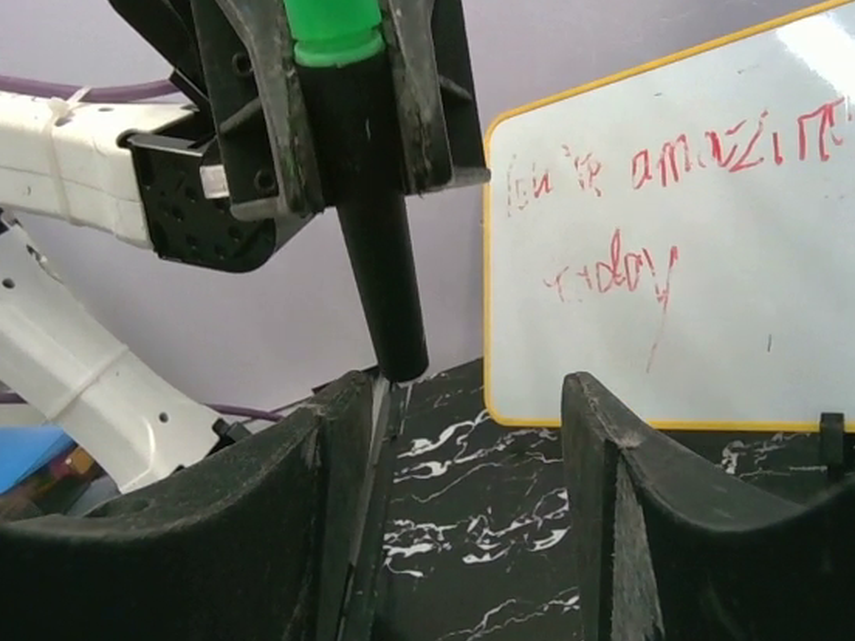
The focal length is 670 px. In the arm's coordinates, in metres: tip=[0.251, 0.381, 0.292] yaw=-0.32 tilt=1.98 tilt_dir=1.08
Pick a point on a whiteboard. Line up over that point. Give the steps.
Whiteboard: at (717, 251)
Going straight down, the gripper lands at: (462, 383)
Offset right in the image ~ 0.125 m
Offset up in the image ~ 0.309 m
Image right, in the arm's axes = (cos(yaw), sin(yaw)) = (cos(-0.32), sin(-0.32)) = (0.949, -0.315)
Image up, in the arm's axes = (-sin(yaw), cos(yaw)) = (0.315, 0.949)
Move = offset right * image right + offset up * image up = 0.125 * (0.949, -0.315) + 0.309 * (0.315, 0.949) = (0.216, 0.254) m
New position = tip + move = (0.251, 0.381) + (0.216, 0.254) = (0.467, 0.635) m
Length of the move = sqrt(0.216**2 + 0.254**2) = 0.333 m
Lined up already (within 0.02 m)? 0.333 >= 0.02, so no
